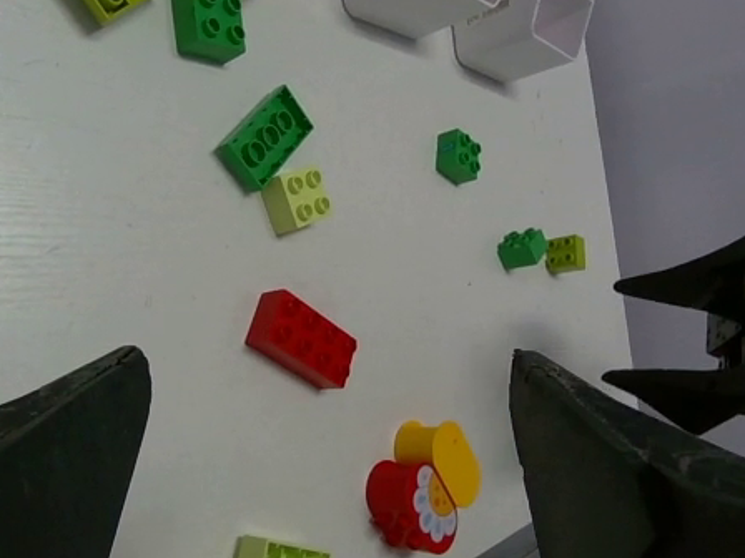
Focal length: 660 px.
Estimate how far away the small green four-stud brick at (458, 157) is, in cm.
52.3
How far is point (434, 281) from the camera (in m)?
0.496
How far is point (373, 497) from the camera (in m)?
0.406
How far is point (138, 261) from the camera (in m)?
0.310
